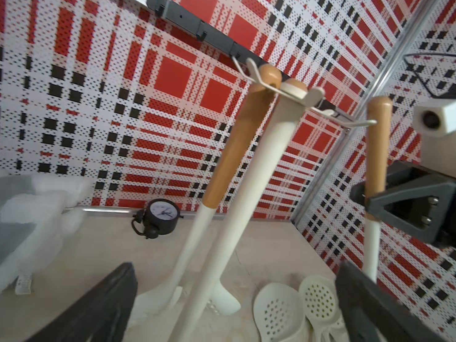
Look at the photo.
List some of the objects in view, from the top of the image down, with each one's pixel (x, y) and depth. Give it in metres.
black round clock: [160, 216]; 0.532 m
white slotted spoon: [221, 301]; 0.225 m
white slotted spoon: [320, 302]; 0.519 m
white slotted spoon: [279, 313]; 0.465 m

